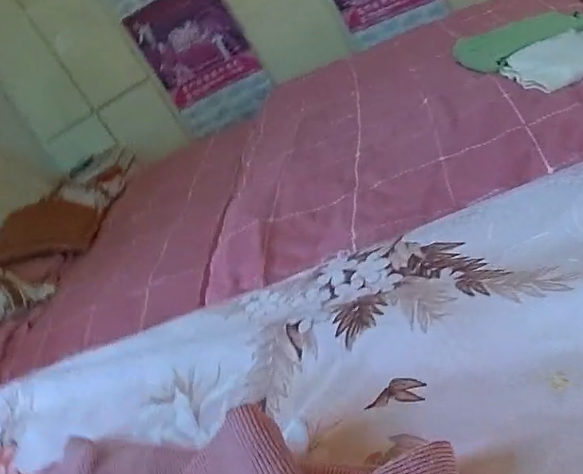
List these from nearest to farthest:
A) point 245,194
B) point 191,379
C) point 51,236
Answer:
point 191,379
point 245,194
point 51,236

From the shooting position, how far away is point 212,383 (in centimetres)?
27.7

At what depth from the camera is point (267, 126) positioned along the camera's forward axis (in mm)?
1516

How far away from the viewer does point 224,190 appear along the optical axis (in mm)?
1427

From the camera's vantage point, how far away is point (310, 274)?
0.313 m

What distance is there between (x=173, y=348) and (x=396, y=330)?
5.24 inches

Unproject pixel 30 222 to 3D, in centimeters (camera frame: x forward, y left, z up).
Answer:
(167.2, 77.2, 6.7)

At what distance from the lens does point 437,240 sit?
286 mm

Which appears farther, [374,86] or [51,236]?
[51,236]

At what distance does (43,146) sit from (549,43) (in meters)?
2.043

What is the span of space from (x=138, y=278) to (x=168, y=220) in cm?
24.3

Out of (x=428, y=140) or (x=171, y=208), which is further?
(x=171, y=208)

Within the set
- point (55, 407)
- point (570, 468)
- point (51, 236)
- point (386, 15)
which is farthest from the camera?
point (386, 15)

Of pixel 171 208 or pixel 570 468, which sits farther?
pixel 171 208

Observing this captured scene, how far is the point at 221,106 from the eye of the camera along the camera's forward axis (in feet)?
7.717

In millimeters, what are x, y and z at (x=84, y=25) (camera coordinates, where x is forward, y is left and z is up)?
(2187, 794, 873)

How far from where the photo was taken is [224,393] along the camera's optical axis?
0.268m

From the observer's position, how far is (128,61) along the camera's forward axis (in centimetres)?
226.9

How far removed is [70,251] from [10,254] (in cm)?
19.2

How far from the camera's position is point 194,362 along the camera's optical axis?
0.974 feet

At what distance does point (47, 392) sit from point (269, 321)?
16.1 cm

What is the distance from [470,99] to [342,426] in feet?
3.185

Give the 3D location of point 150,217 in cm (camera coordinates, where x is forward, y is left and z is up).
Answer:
(155.1, 36.9, 5.7)
